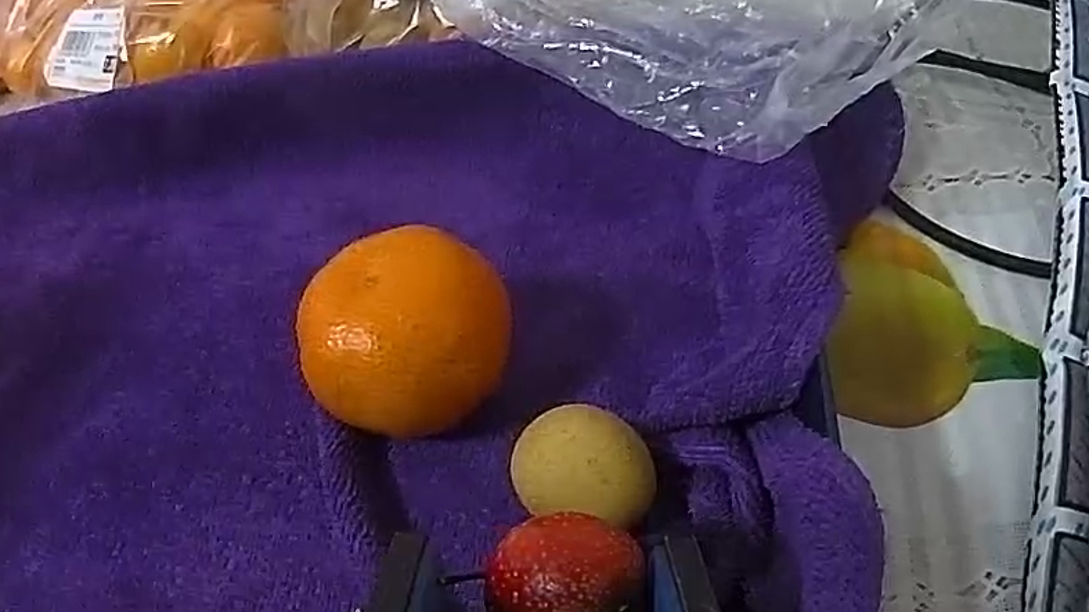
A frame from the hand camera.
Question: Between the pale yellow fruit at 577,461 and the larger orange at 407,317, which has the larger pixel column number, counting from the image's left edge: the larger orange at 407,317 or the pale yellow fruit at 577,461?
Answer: the pale yellow fruit

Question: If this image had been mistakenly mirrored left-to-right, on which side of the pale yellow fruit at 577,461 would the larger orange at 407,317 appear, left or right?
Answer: right

